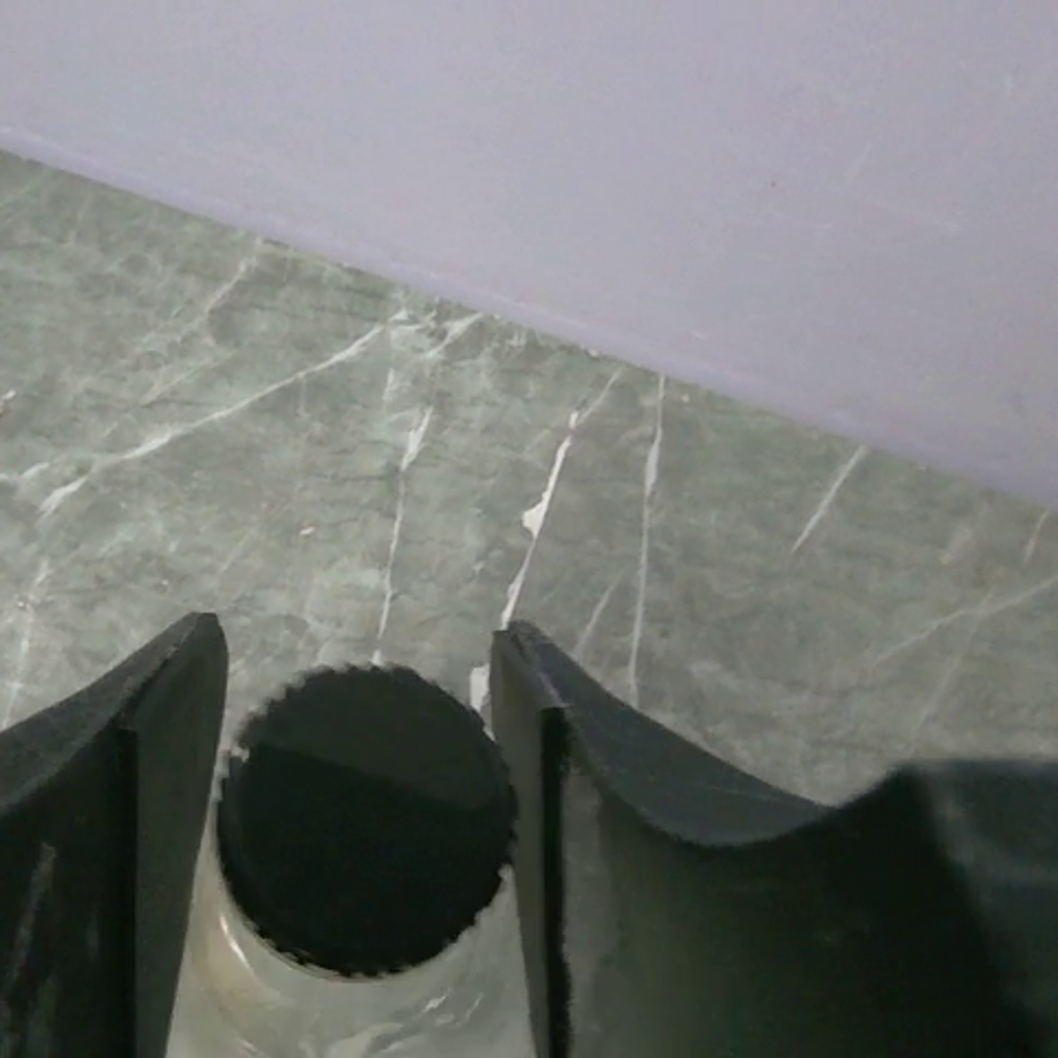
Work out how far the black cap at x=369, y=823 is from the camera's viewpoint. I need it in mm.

It's about 87 millimetres away.

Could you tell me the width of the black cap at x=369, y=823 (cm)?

About 2.7 centimetres.

